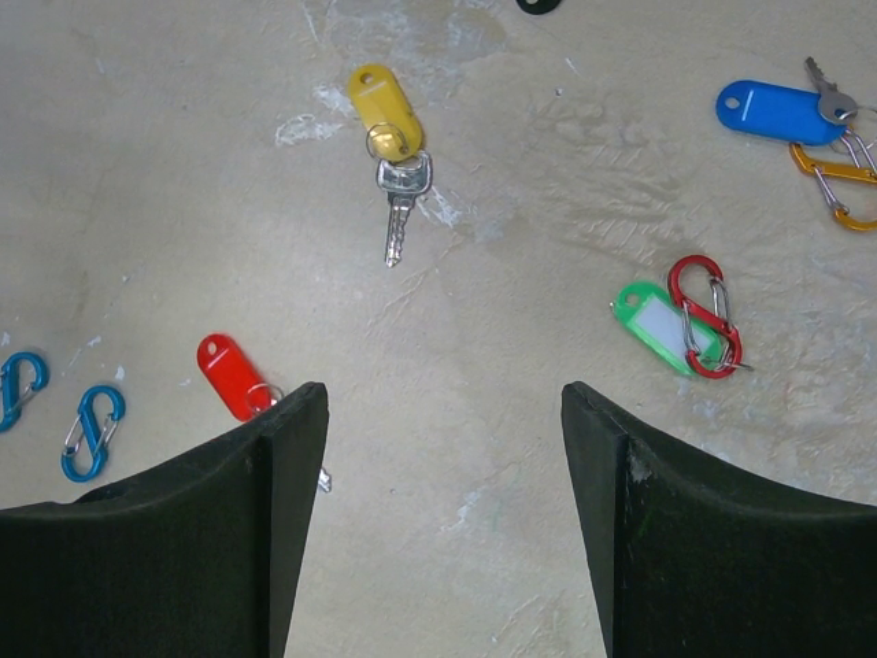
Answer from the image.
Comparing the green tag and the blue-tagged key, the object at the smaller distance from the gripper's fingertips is the green tag.
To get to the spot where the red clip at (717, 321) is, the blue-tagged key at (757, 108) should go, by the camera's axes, 1.6 centimetres to the left, 8.6 centimetres down and 0.1 centimetres forward.
